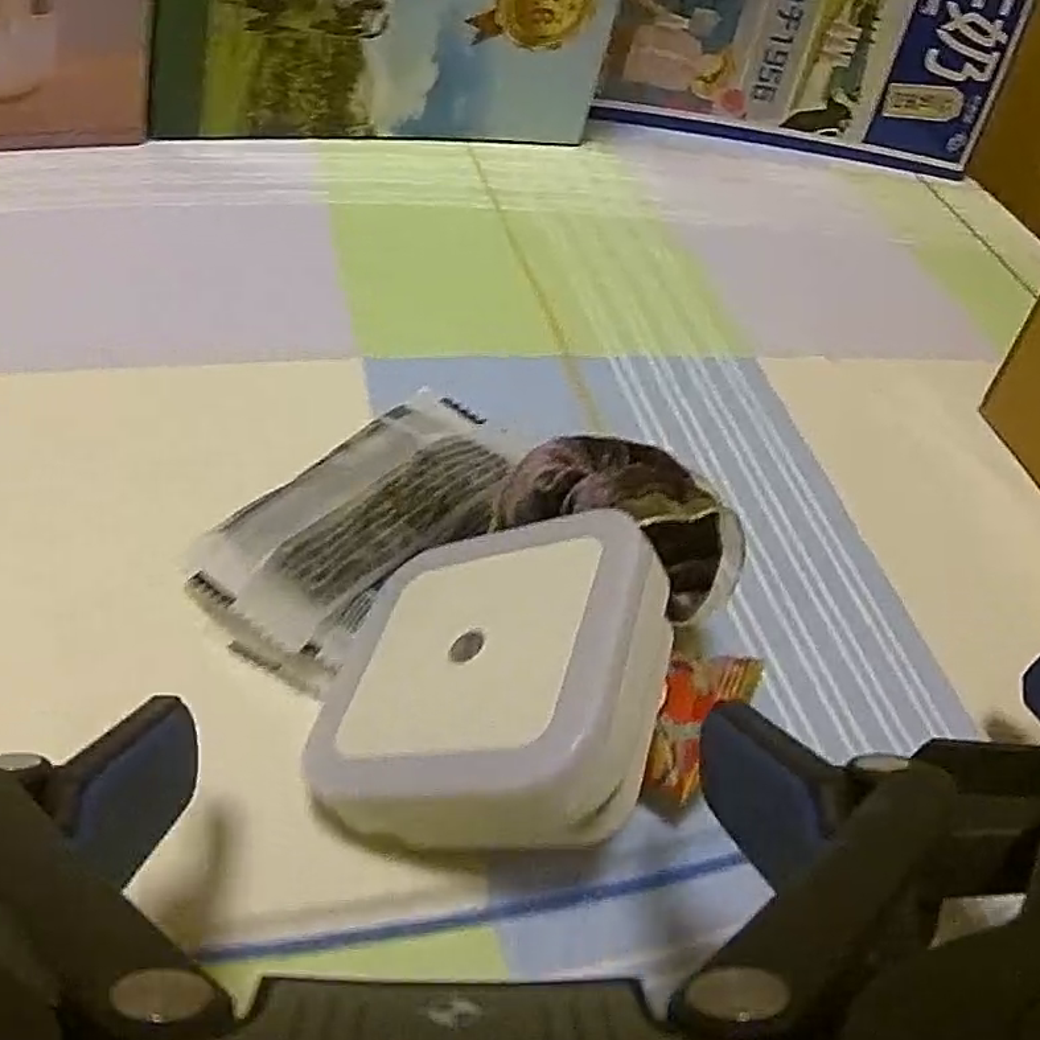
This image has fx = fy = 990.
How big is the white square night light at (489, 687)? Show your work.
Actual size ≈ 6.5 cm
Edges: (452, 853), (527, 526)
Size in the image = sqrt((527 - 452)^2 + (853 - 526)^2) = 335 px
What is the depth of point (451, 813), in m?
0.167
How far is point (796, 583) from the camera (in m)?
0.270
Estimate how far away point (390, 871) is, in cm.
18.9
